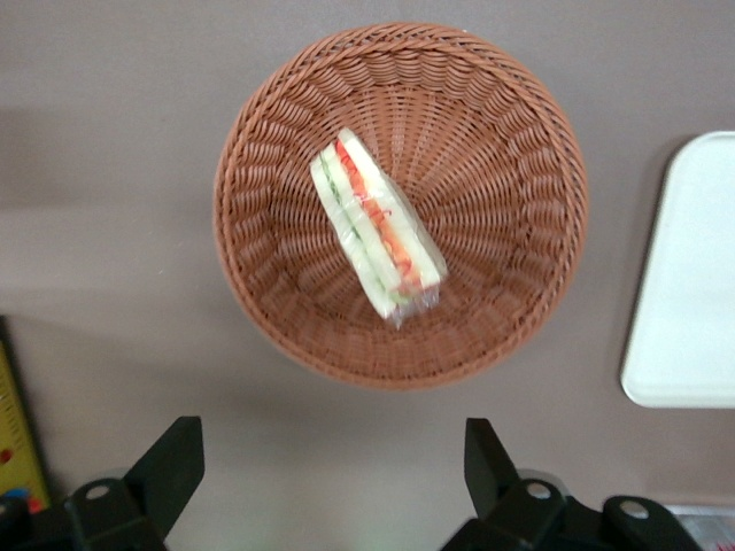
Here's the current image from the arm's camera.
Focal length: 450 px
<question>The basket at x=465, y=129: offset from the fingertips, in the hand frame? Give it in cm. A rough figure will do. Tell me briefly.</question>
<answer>Looks like 9 centimeters right, 14 centimeters up and 22 centimeters forward.</answer>
